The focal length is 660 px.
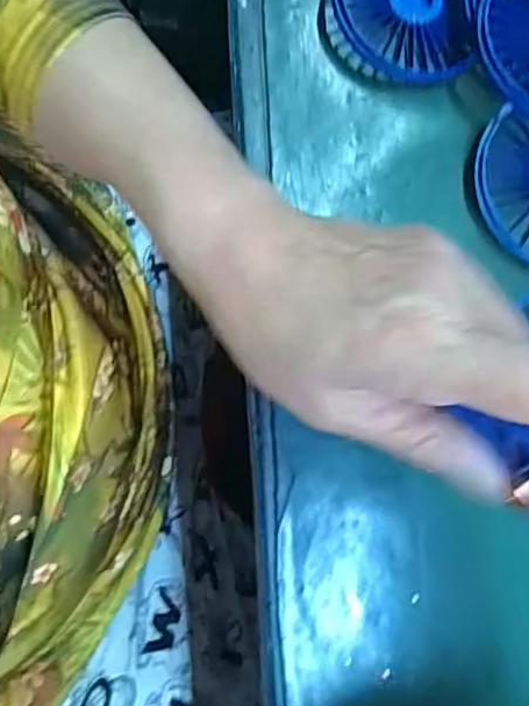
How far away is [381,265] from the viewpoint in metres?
0.20

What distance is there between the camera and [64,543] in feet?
1.10

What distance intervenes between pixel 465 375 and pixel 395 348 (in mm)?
19

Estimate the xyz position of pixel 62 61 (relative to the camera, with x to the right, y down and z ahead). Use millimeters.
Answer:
(-81, -117, 244)

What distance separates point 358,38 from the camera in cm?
31.0

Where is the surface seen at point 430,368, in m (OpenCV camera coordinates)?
(0.044, 0.002, 0.184)

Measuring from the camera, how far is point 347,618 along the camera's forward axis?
308mm

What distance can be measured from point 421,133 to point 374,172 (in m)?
0.03

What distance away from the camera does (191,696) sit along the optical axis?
1.510ft

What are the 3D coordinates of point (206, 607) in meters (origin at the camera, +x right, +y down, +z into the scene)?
(-0.041, 0.163, 0.481)

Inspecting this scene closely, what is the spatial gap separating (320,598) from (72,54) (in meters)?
0.25

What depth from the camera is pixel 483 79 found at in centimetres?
32.5

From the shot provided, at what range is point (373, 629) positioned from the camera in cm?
31.0

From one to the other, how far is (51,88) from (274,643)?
249 mm

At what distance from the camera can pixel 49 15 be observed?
24.9cm

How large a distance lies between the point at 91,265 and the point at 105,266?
0.01 m

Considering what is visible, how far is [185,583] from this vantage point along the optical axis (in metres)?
0.48
